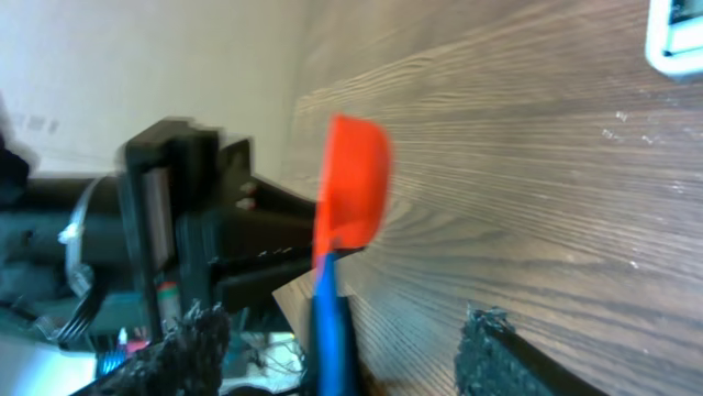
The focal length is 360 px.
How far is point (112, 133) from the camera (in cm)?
64.8
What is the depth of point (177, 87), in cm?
68.6
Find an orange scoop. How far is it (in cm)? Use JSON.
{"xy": [357, 153], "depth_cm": 14.4}
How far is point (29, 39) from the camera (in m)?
0.576
